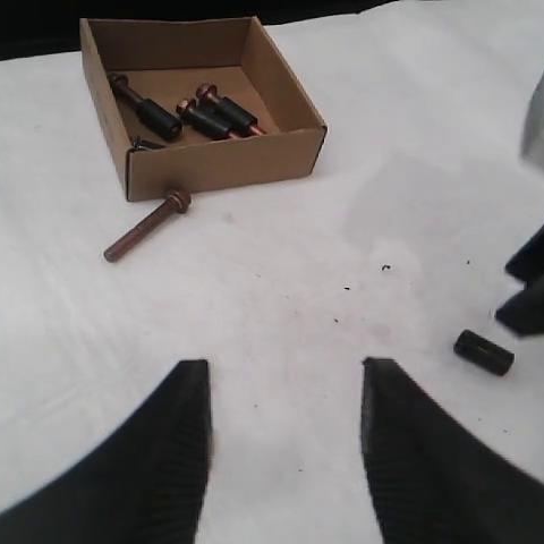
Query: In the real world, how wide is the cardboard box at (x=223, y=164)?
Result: 6.0 inches
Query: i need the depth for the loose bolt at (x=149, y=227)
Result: 14.7 inches
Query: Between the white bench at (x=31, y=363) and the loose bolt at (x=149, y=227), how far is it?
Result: 4.4 inches
